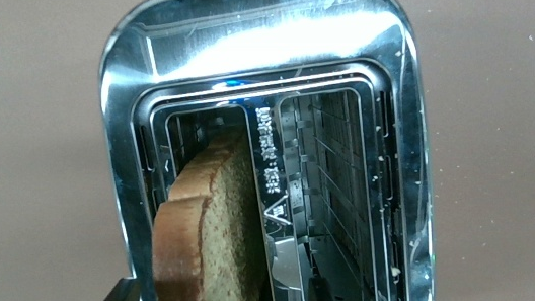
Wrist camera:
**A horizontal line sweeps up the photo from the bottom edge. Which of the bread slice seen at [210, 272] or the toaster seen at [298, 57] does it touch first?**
the bread slice

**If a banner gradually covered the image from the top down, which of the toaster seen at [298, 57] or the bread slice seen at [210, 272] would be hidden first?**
the toaster

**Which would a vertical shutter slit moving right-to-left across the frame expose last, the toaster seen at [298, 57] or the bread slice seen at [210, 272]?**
the bread slice

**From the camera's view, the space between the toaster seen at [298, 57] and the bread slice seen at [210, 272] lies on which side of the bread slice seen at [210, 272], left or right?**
right

